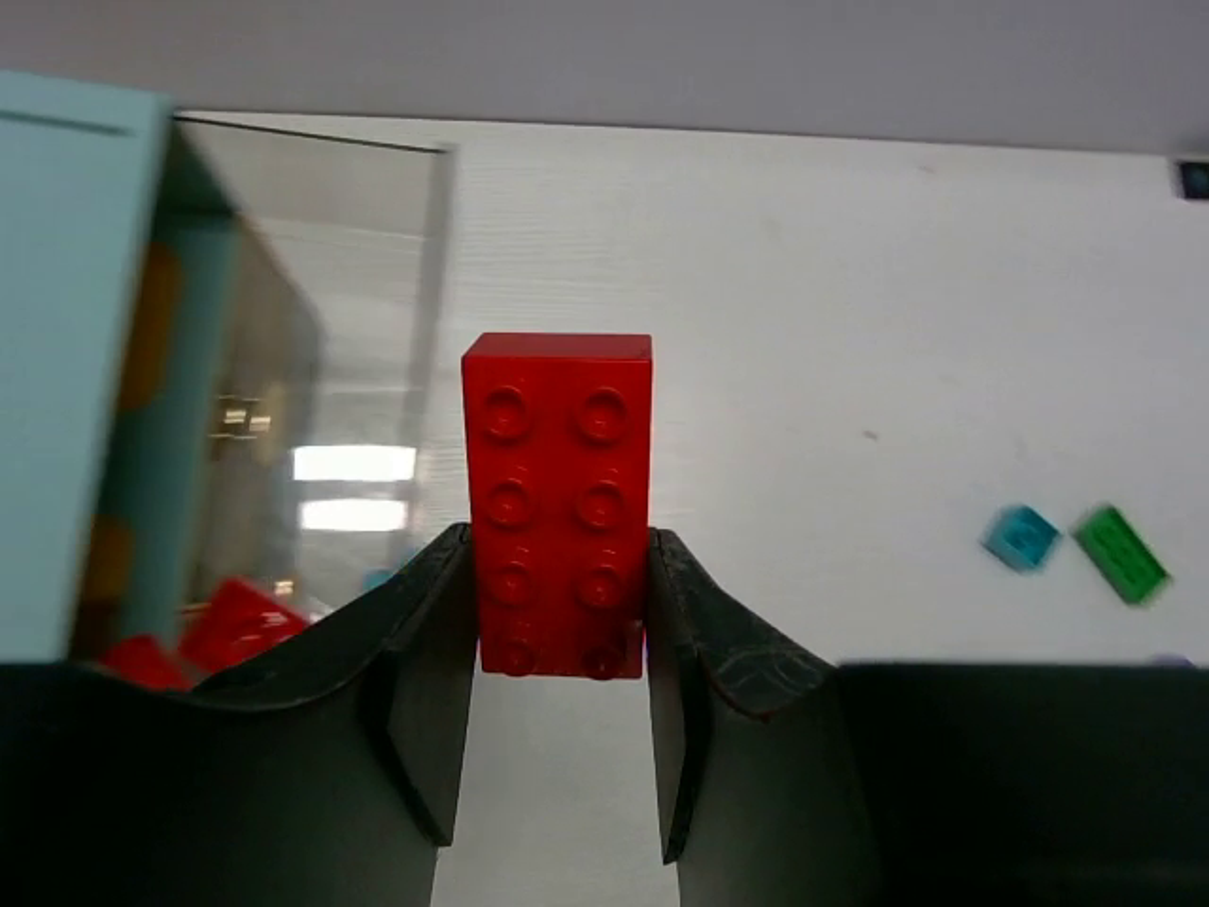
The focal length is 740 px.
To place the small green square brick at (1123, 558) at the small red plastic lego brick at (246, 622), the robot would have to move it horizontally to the left in the image.
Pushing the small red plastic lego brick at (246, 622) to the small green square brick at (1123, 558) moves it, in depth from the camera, farther
